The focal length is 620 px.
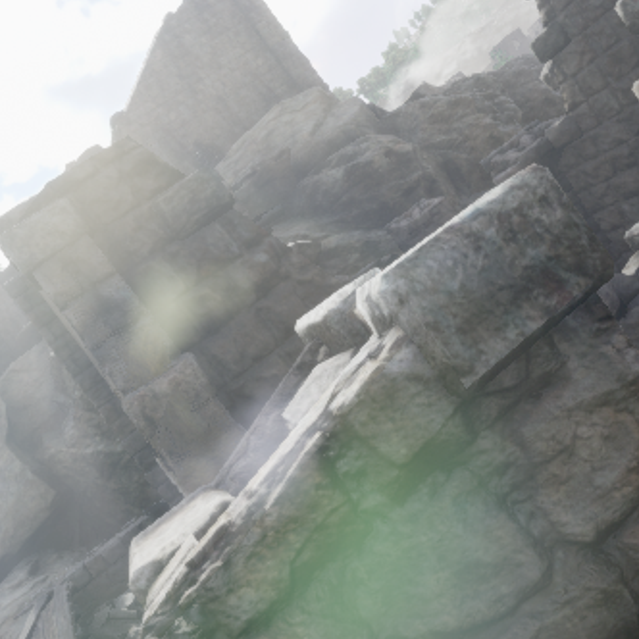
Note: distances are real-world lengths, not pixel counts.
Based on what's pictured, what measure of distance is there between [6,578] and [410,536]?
1901 cm

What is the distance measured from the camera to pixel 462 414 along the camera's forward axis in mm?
1373

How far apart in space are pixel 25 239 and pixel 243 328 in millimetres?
2189

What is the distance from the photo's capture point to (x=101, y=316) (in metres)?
5.28

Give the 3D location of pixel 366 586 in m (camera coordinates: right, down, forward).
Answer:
(0.09, 0.54, 1.24)

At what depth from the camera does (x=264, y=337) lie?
6.03 m

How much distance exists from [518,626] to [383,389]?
0.57 m

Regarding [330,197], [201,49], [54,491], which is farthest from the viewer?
[201,49]

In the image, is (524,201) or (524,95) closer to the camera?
(524,201)

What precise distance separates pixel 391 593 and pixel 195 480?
3592mm

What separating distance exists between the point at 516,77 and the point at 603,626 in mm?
36741

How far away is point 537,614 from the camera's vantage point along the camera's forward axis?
135 cm

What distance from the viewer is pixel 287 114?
88.9 ft

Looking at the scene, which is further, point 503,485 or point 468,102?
point 468,102

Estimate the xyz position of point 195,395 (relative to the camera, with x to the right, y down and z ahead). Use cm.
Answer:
(-109, 66, 517)

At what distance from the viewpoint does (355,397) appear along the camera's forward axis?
131cm

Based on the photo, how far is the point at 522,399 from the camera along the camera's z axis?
1.42 metres

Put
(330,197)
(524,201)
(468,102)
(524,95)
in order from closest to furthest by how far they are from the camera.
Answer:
(524,201)
(330,197)
(468,102)
(524,95)

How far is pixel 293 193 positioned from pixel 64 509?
14.0 meters

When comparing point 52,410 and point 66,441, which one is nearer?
point 66,441

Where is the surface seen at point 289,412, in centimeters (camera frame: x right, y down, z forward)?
(-11, 33, 213)

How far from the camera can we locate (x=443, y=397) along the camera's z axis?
4.48ft

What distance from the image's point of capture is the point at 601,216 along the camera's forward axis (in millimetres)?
13163
